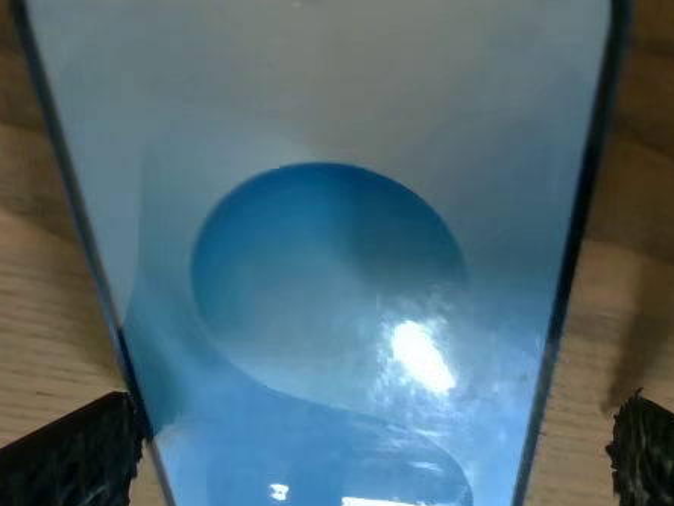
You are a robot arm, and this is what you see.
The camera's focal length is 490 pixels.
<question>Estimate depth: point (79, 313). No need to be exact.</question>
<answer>10 centimetres.</answer>
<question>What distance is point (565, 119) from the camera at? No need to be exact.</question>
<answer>7 centimetres.</answer>
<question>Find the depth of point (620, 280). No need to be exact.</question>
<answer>8 centimetres.</answer>
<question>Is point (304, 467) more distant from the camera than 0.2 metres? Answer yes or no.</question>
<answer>No.</answer>
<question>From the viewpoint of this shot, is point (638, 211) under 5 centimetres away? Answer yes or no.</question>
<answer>No.</answer>
